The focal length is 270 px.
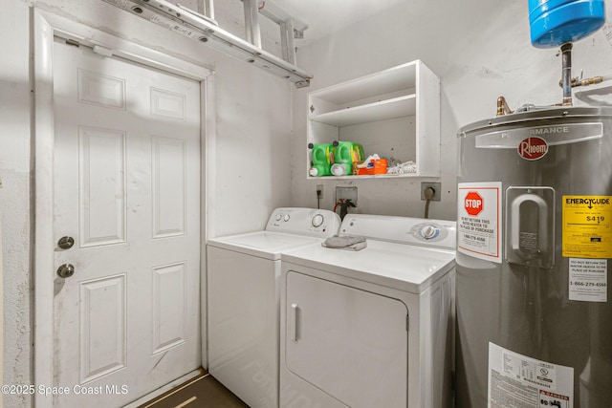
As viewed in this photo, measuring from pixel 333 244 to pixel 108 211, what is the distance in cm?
130

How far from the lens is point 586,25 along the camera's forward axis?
0.89 metres

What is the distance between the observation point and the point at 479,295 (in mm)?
997

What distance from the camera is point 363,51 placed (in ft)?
6.84

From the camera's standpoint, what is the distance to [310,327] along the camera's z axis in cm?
132

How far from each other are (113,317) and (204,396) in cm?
75

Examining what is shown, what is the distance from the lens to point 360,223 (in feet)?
6.03

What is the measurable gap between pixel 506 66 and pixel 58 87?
239cm

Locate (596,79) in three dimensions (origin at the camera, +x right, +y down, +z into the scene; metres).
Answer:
(1.27, -0.54, 1.19)

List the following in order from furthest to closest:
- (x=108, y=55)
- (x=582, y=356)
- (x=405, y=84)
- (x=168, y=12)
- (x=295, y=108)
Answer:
(x=295, y=108), (x=405, y=84), (x=108, y=55), (x=168, y=12), (x=582, y=356)

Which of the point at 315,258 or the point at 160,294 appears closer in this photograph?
the point at 315,258

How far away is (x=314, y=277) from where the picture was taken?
4.26ft

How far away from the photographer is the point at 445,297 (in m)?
1.21

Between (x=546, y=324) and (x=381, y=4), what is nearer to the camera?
(x=546, y=324)

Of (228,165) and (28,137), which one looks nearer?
(28,137)

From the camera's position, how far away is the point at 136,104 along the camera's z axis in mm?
1649

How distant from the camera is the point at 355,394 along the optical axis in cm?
116

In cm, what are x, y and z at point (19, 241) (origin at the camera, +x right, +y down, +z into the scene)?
(-132, 17, 125)

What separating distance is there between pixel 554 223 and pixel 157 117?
6.65 ft

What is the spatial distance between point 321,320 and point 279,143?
5.42 feet

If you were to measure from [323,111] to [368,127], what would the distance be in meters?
0.37

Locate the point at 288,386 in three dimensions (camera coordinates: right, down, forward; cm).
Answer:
(-9, 96, 142)

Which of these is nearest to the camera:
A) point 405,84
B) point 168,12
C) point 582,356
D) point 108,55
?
point 582,356
